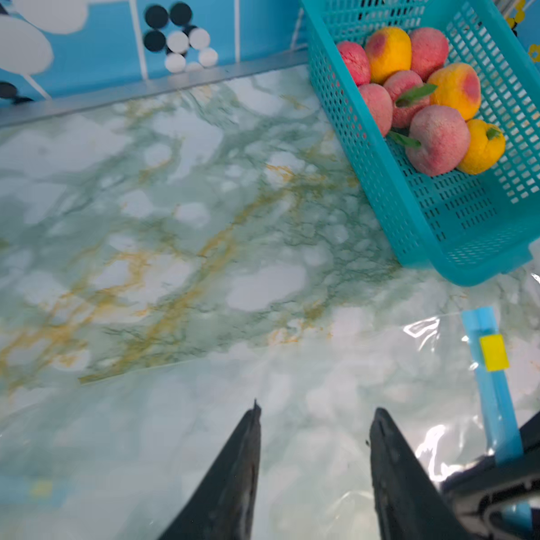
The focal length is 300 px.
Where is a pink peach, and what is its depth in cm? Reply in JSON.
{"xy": [439, 128], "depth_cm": 34.8}
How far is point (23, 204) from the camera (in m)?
0.288
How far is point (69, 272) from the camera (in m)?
0.280
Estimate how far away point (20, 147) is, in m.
0.303
